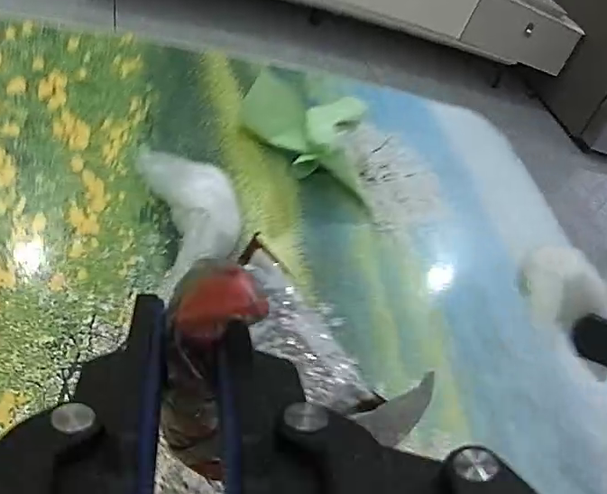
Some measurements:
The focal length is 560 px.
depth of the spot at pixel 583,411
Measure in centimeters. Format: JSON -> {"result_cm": 31.7}
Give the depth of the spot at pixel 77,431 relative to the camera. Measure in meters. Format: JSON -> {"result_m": 0.072}
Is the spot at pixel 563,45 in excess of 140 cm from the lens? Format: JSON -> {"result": true}
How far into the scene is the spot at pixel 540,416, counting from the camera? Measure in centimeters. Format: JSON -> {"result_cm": 29.9}
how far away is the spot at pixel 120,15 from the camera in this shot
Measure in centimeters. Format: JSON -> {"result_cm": 130.0}
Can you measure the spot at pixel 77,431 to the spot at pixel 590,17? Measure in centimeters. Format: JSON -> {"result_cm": 237.5}
